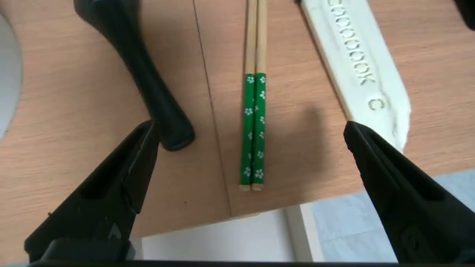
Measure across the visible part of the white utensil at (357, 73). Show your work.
Actual span ≈ 4.5 cm
Edge pixels: (332, 84), (392, 59)
Span in pixels = √((392 - 332)² + (84 - 59)²) = 65 px
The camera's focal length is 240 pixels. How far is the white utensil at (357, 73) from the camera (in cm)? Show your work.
Depth = focal length × actual span / span in pixels = 240 × 4.5 / 65 = 16.6 cm
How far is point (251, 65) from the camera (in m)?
0.166
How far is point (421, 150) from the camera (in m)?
0.156
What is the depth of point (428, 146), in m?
0.156
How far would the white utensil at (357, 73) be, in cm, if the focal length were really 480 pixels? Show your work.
Depth = focal length × actual span / span in pixels = 480 × 4.5 / 65 = 33.2 cm
